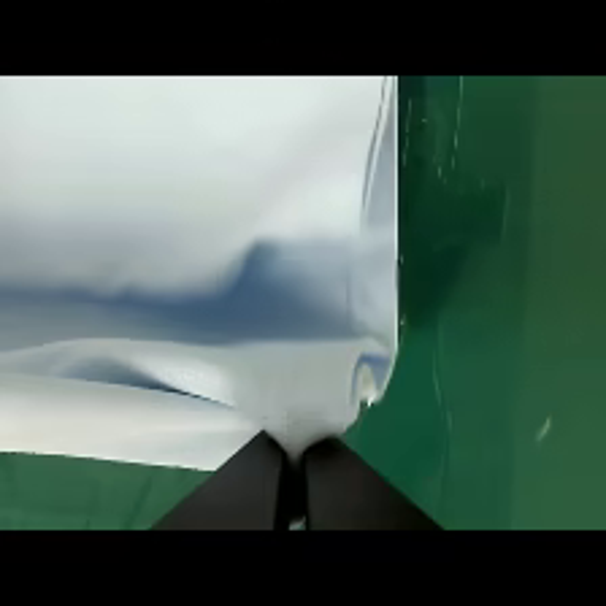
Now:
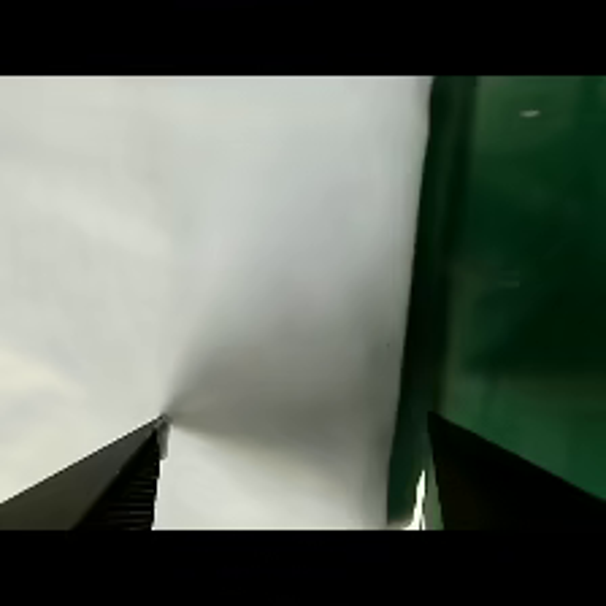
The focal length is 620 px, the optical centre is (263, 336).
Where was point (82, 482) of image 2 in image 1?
on the gripper
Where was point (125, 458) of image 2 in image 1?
on the gripper
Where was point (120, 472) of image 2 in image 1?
on the gripper
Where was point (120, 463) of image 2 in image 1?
on the gripper
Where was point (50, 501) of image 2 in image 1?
on the gripper
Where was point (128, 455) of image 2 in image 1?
on the gripper
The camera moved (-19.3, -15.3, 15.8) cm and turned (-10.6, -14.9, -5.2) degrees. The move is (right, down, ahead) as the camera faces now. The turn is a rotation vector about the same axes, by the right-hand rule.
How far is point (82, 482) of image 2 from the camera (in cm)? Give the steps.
Match in image 1: it moves with the camera, so can't triangulate
Depth ≈ 12.2 cm
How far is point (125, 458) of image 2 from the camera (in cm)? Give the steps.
Match in image 1: it moves with the camera, so can't triangulate
Depth ≈ 13.5 cm
